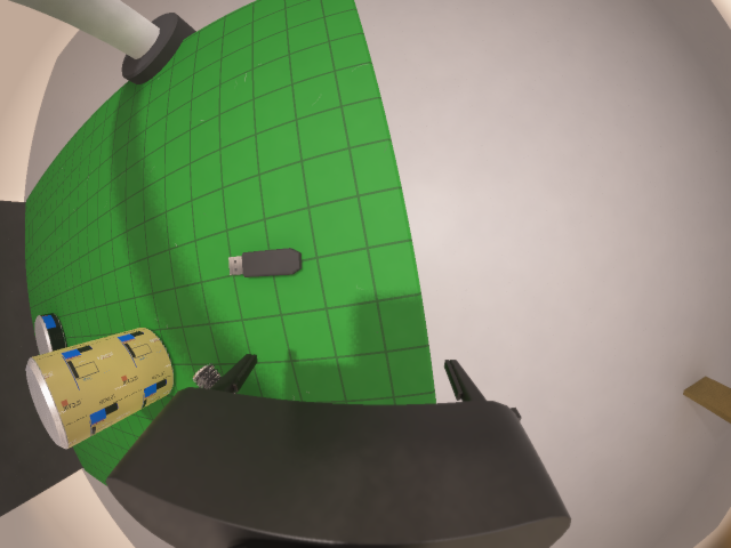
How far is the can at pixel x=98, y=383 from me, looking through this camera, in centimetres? About 12.4 cm from the camera.
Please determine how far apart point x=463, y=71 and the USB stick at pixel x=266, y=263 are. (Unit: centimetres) Looks like 126.5 cm.
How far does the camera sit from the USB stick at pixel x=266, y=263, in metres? The camera is 0.172 m from the USB stick at pixel x=266, y=263.
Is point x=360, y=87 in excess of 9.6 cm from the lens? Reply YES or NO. YES
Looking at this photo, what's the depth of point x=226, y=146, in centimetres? 18.1 cm.
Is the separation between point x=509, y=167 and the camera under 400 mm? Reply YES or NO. NO
